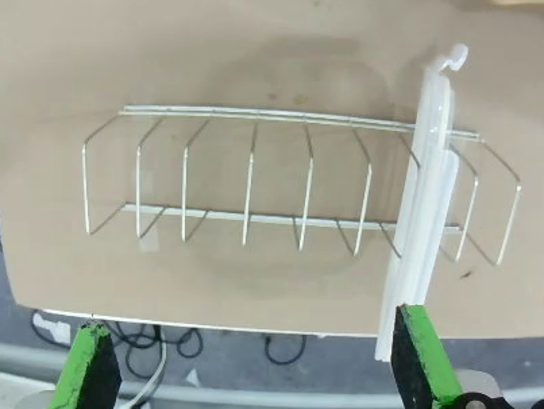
The estimated depth of point <127, 278> from the camera is 45 cm.
Seen from the camera, point <91, 308> lies at a depth of 46 cm.
From the viewpoint of this photo, point <220, 242> is 43 cm away.
Of point <165, 363> and point <331, 240>, the one farther from the camera is point <165, 363>.
From where the picture was taken, point <397, 29> is about 37 cm away.
Measured point to point, point <91, 308> and point <397, 29> are 39 cm apart.
